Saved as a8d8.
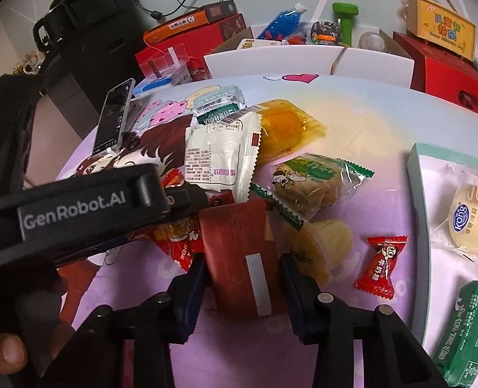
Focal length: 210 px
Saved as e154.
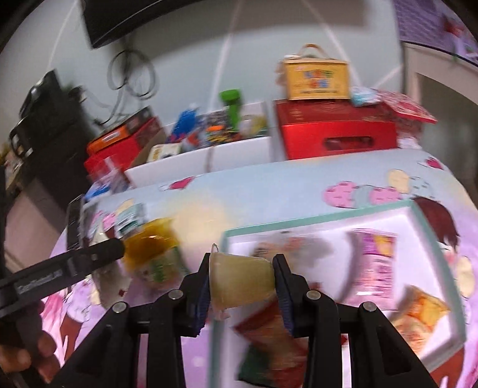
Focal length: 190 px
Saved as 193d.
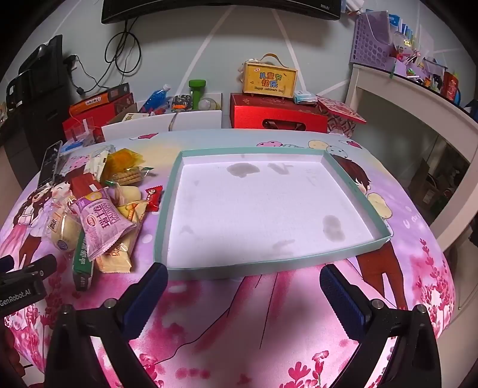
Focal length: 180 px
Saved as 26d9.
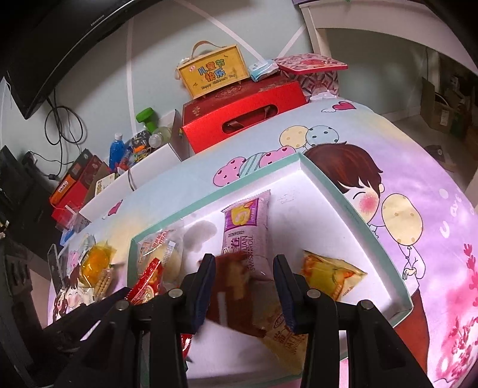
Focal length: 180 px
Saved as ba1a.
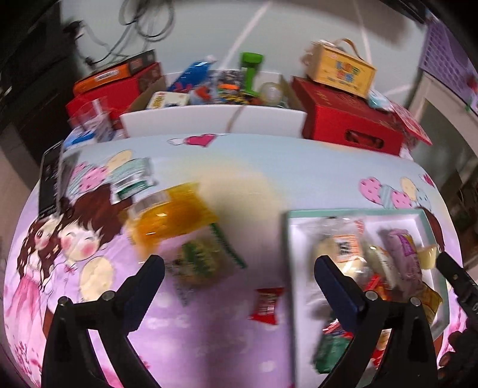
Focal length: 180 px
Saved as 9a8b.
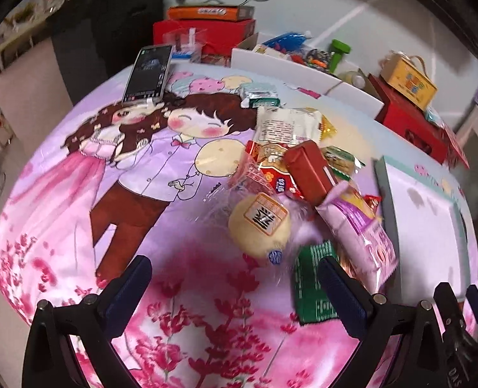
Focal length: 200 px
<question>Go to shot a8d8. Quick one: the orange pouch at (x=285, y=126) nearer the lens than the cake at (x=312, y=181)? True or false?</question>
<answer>false</answer>
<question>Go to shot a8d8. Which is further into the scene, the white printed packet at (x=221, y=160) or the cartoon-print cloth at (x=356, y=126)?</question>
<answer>the cartoon-print cloth</answer>
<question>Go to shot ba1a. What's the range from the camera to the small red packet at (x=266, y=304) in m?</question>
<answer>0.169 m</answer>
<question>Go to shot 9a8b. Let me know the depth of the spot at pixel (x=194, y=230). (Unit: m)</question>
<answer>0.181 m</answer>
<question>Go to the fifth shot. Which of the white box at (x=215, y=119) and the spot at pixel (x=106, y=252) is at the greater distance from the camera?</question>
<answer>the white box at (x=215, y=119)</answer>
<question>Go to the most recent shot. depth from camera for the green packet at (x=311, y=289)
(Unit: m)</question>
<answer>0.146 m</answer>
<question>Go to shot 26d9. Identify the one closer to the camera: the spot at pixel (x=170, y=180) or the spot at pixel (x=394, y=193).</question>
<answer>the spot at pixel (x=394, y=193)</answer>
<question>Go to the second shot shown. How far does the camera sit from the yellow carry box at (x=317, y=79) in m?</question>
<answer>0.463 m</answer>
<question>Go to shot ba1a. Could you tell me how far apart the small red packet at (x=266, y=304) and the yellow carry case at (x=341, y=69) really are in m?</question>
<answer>0.608 m</answer>
